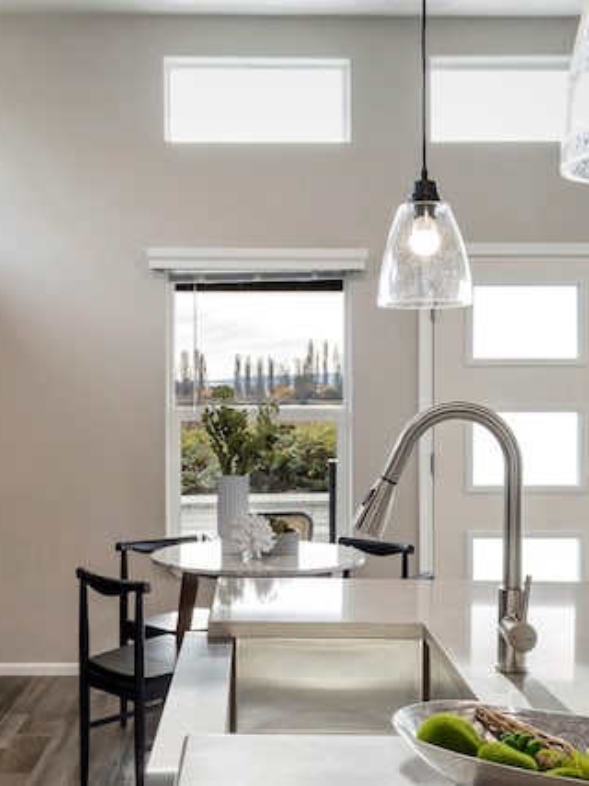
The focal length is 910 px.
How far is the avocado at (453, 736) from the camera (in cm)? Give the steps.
Edge pixels: (421, 723), (482, 743)
Actual size ~ 6.3 cm
Size in pixels = sqrt((482 - 421)**2 + (743 - 723)**2) = 64 px
Depth = focal length * actual size / size in pixels = 910 * 6.3 / 64 = 89.6 cm
